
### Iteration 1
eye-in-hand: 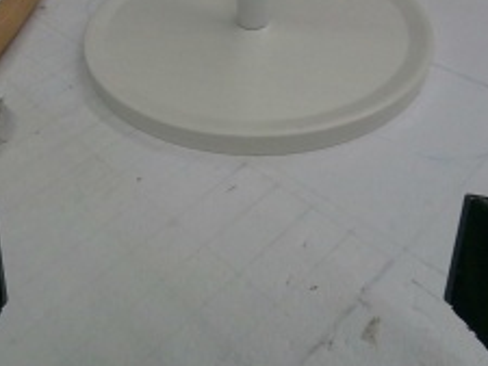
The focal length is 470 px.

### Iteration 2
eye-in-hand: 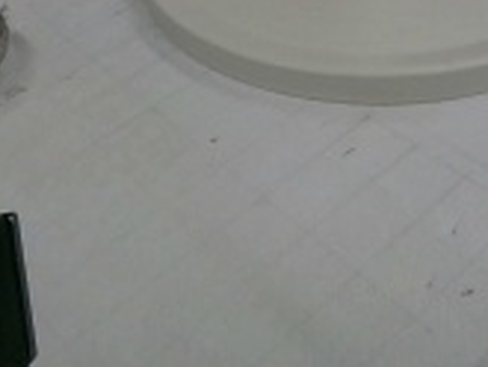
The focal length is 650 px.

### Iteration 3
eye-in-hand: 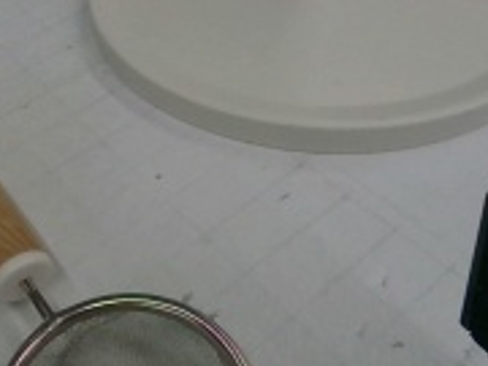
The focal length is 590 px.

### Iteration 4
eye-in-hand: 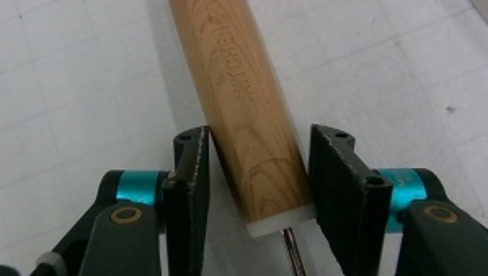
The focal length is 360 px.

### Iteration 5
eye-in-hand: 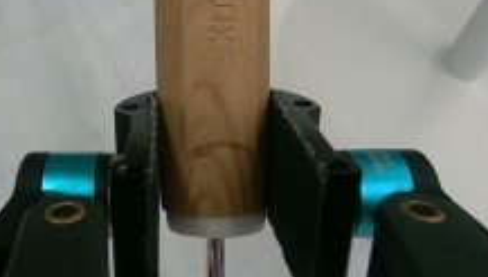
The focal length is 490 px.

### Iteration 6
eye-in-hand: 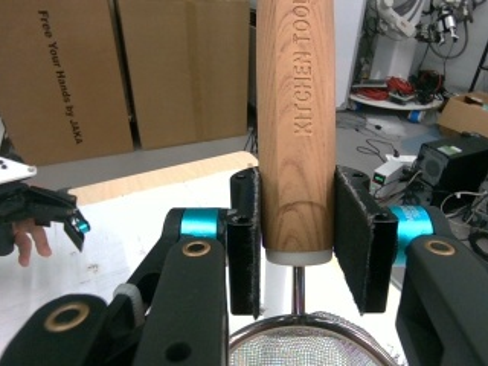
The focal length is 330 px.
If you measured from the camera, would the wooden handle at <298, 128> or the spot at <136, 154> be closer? the wooden handle at <298, 128>
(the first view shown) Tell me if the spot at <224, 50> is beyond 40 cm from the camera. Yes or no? no
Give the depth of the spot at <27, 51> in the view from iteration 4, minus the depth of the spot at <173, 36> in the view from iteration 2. -12.8 cm
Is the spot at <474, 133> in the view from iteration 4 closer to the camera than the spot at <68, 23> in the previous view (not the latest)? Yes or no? yes
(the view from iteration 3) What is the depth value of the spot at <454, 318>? 18.5 cm
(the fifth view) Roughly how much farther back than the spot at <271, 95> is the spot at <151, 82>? 14.9 cm
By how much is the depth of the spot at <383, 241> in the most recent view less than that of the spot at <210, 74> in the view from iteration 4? 2.8 cm
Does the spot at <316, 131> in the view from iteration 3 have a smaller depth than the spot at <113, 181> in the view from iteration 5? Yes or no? no
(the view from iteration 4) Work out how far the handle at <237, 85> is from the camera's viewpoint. 9.7 cm
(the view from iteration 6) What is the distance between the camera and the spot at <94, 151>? 205.2 cm
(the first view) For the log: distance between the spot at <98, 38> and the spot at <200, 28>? 6.4 cm
